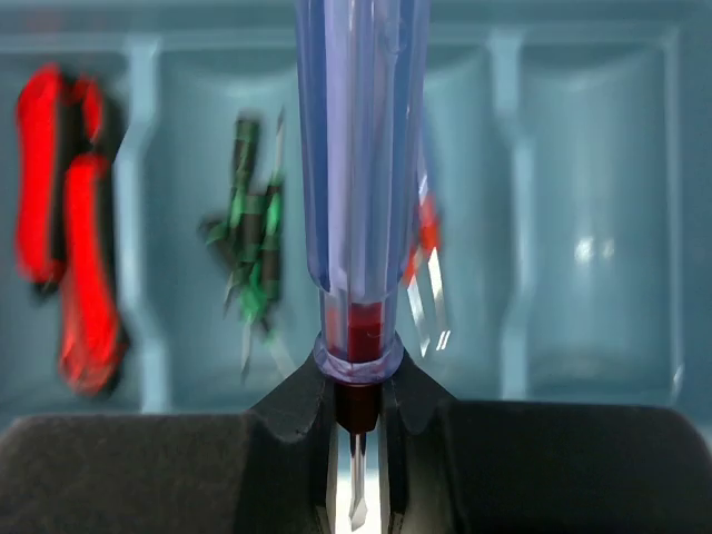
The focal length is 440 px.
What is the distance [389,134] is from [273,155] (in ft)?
0.85

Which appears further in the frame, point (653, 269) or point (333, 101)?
point (653, 269)

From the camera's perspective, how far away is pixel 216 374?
12.99 inches

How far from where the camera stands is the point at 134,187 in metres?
0.26

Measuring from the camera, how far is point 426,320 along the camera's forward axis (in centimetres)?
32.3

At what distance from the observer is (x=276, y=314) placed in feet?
1.06

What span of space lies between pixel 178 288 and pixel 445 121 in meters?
0.22

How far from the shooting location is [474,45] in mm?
288

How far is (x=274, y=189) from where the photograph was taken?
31.8cm

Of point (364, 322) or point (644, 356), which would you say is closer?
point (364, 322)

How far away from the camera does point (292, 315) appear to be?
0.32 metres

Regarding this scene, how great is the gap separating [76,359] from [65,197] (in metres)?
0.11

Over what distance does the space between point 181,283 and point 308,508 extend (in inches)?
10.68

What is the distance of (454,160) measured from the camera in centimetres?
31.9

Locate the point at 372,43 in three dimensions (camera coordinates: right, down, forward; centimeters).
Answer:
(0.2, -3.7, 7.1)

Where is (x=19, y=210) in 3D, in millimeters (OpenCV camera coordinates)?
(-238, -41, 300)

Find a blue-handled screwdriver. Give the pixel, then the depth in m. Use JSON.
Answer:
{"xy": [358, 167], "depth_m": 0.079}

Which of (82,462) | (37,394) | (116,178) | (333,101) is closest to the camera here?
(82,462)
